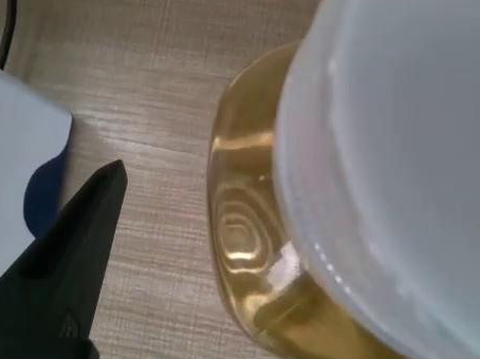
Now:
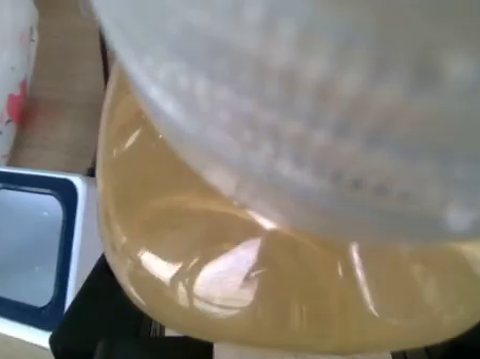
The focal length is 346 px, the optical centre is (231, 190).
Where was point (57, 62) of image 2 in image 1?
out of view
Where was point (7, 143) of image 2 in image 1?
out of view
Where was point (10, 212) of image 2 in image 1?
out of view
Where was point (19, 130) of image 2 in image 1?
out of view
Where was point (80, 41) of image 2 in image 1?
out of view
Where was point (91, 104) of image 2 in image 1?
out of view
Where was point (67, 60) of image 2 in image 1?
out of view
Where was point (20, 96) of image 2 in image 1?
out of view
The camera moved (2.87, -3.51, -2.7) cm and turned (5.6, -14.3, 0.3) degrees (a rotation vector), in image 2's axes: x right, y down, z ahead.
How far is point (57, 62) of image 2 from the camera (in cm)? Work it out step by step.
Match in image 1: out of view, so can't triangulate
Depth ≈ 32.5 cm
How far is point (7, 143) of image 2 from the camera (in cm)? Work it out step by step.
Match in image 1: out of view, so can't triangulate
Depth ≈ 29.2 cm
